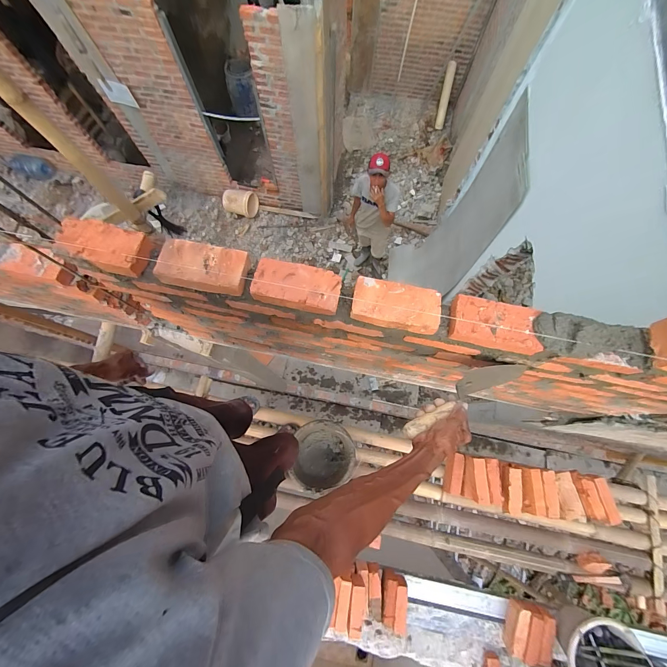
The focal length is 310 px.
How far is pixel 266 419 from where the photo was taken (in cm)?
140.5

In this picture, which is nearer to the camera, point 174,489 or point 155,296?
point 174,489

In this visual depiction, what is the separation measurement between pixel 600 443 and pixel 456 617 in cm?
149.7

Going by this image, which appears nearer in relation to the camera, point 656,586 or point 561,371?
point 561,371

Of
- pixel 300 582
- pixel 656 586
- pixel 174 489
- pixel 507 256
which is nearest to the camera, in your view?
pixel 174 489

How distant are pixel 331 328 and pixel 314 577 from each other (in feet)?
1.455

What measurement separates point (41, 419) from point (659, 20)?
2100 mm

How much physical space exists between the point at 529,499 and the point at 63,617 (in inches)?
59.68

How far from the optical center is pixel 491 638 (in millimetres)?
1297

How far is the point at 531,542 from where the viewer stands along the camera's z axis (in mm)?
1336

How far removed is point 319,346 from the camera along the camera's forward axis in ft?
2.811

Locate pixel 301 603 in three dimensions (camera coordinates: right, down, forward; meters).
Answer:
(-0.026, 0.218, 0.247)

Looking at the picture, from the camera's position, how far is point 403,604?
1.222m

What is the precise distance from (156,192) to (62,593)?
1843mm

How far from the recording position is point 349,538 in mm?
378

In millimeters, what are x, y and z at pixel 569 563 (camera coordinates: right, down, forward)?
(1001, 978, 1298)

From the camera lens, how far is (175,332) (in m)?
1.237

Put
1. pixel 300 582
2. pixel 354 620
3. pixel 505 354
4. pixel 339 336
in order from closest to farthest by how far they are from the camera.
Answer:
pixel 300 582, pixel 505 354, pixel 339 336, pixel 354 620

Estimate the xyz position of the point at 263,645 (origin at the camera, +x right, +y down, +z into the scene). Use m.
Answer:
(-0.046, 0.206, 0.202)

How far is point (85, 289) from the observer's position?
2.866ft

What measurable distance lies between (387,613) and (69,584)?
57.45 inches

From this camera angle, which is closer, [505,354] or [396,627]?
[505,354]

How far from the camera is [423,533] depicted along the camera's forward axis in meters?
1.311
